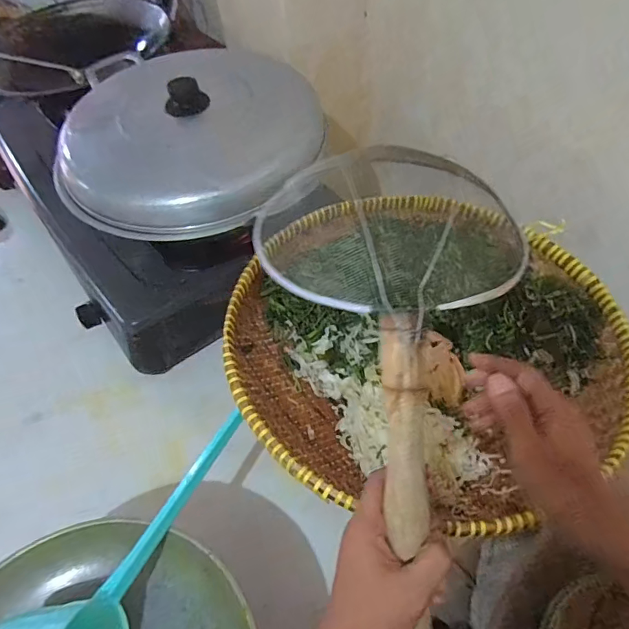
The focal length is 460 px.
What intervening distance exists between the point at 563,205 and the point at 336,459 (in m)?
0.546

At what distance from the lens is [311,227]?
628mm

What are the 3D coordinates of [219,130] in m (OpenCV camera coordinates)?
(-0.126, -0.244, 0.615)

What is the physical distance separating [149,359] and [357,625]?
0.472m

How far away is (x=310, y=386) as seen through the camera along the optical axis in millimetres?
563

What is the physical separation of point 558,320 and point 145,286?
1.822ft

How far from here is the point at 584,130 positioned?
0.648m

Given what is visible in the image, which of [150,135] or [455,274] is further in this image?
[455,274]

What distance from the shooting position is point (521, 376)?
33.7 cm

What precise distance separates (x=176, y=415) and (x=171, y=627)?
31.3 centimetres

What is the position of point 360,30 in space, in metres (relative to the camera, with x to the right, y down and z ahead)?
(0.085, -0.518, 0.844)

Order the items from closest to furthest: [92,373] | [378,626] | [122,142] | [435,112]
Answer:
[378,626] < [122,142] < [92,373] < [435,112]

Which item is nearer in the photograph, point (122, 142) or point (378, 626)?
point (378, 626)

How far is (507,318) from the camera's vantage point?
587mm

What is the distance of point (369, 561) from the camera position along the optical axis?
11.91 inches

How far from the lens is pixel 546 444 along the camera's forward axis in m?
0.299

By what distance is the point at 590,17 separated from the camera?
0.574 m

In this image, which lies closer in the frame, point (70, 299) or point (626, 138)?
point (626, 138)

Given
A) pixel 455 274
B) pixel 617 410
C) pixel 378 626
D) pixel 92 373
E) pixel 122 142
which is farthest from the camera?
pixel 92 373

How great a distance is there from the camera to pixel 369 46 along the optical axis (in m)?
0.860

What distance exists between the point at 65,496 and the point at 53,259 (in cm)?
49.1

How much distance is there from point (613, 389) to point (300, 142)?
482 millimetres

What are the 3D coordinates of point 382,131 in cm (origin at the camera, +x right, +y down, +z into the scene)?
(13.8, -37.3, 94.0)
